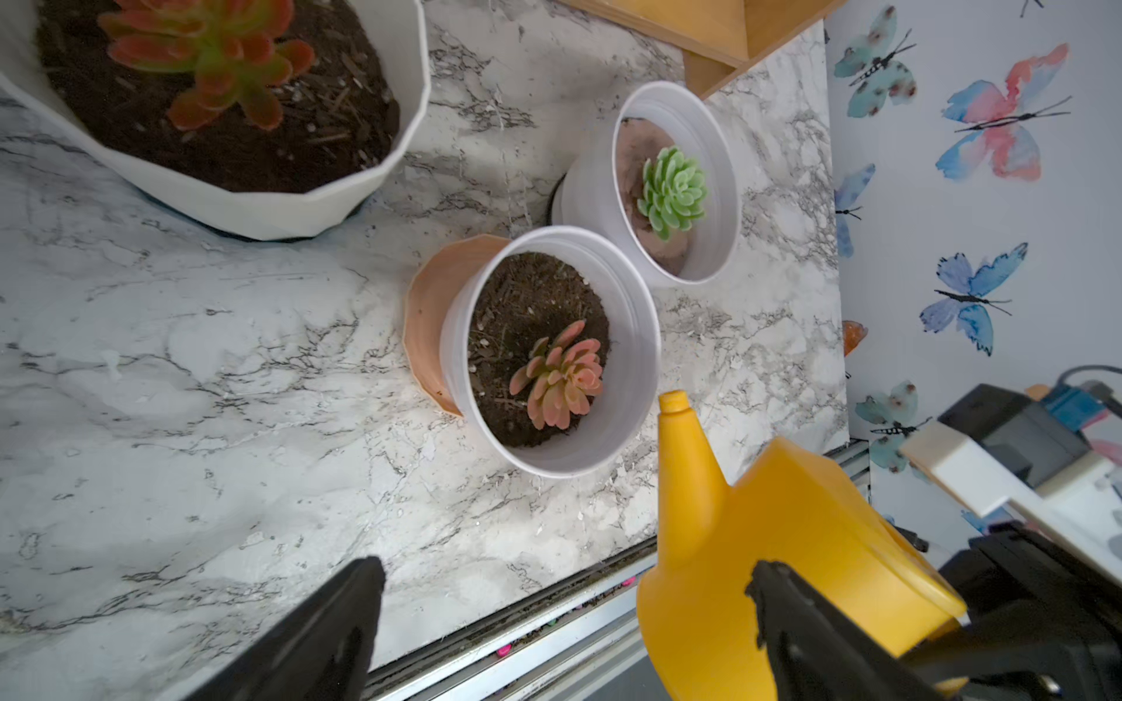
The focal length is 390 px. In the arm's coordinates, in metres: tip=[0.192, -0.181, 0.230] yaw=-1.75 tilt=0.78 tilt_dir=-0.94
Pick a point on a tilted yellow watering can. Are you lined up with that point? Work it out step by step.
Tilted yellow watering can: pixel (790, 546)
Spot straight below the gripper: (390, 453)
Error right in the image ≈ 0.129 m
Error up in the image ≈ -0.024 m
Image right, in the arm's axes = (cos(yaw), sin(yaw)) = (cos(-1.75), sin(-1.75)) = (-0.178, -0.984)
Image up, in the arm's axes = (-sin(yaw), cos(yaw)) = (0.984, -0.178)
Move = error right × image right + error up × image up = 0.129 × (-0.178, -0.984) + (-0.024) × (0.984, -0.178) = (-0.047, -0.123) m
Target = tip + move = (0.192, -0.181) + (-0.047, -0.123) = (0.145, -0.304) m
Length of the move = √((-0.047)² + (-0.123)²) = 0.132 m
Lined up (within 0.02 m)? 0.132 ≥ 0.02, so no
